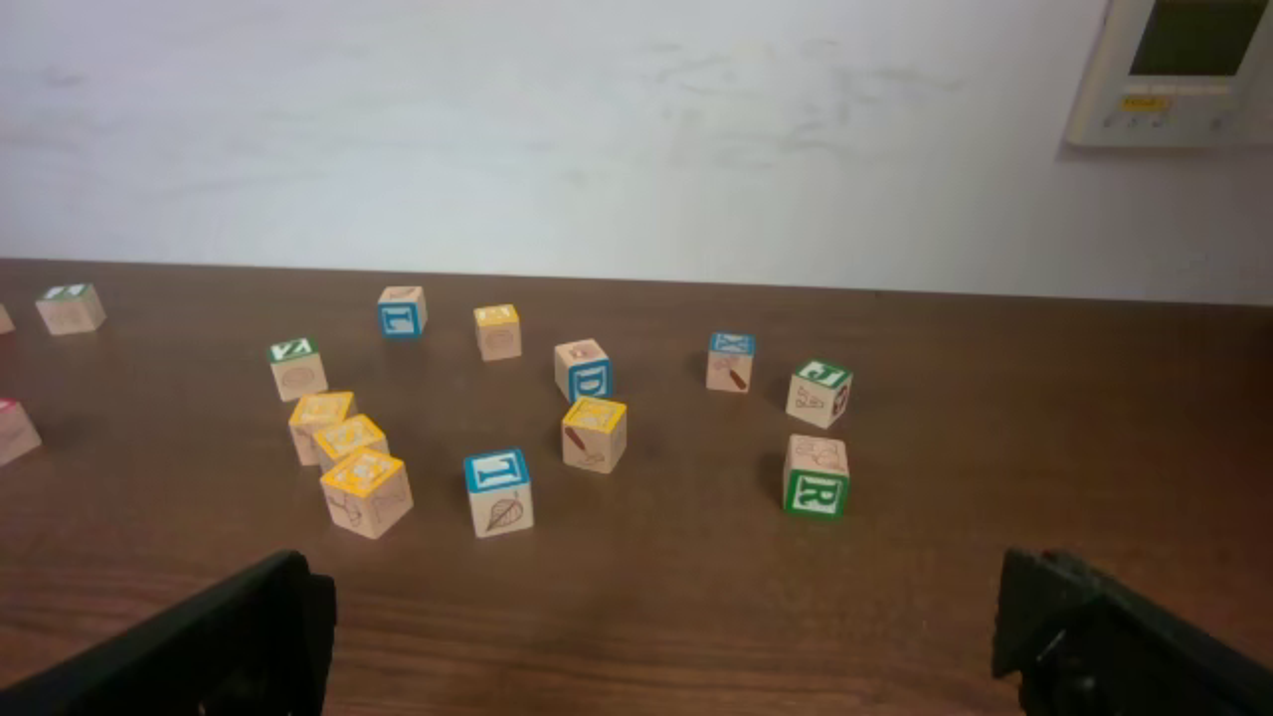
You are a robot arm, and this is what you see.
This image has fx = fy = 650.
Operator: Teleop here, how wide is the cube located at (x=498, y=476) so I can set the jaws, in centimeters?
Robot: Around 2.9 cm.
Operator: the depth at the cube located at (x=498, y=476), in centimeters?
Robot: Around 32.7 cm.
